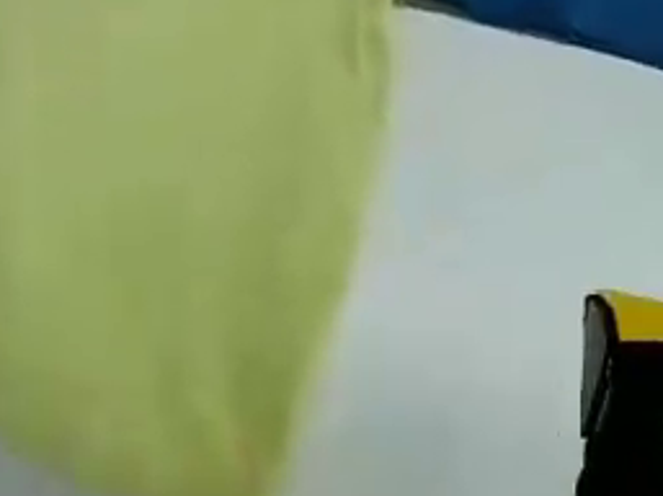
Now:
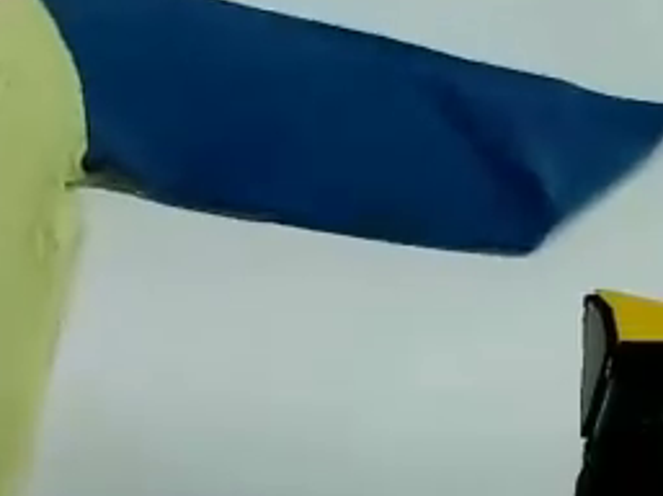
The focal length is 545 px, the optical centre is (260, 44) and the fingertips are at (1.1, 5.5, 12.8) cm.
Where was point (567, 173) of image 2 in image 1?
out of view
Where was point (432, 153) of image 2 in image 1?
out of view
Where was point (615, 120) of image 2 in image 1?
out of view
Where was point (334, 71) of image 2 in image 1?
out of view
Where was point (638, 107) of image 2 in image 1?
out of view
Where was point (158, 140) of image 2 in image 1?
out of view
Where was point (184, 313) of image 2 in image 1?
[517, 120]
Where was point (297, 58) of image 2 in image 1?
out of view
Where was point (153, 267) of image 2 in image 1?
[481, 78]
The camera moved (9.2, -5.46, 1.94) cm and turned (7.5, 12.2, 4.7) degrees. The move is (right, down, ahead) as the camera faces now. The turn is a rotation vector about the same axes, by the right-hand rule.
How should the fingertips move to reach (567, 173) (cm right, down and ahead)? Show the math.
Same point in image 1: out of view, so can't triangulate
Estimated depth ~ 21.6 cm
Right of the camera ~ 14.0 cm
Down from the camera ~ 5.9 cm
Offset = (right, down, depth) - fingertips = (14.0, 5.9, 21.6) - (1.1, 5.5, 12.8) = (12.9, 0.4, 8.8) cm
Would the fingertips close on that exact spot? no
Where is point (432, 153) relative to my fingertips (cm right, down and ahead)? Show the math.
Same point in image 1: out of view, so can't triangulate
Estimated depth ~ 23.9 cm
Right of the camera ~ 7.9 cm
Down from the camera ~ 5.0 cm
Offset = (right, down, depth) - fingertips = (7.9, 5.0, 23.9) - (1.1, 5.5, 12.8) = (6.8, -0.5, 11.1) cm
Would the fingertips close on that exact spot? no
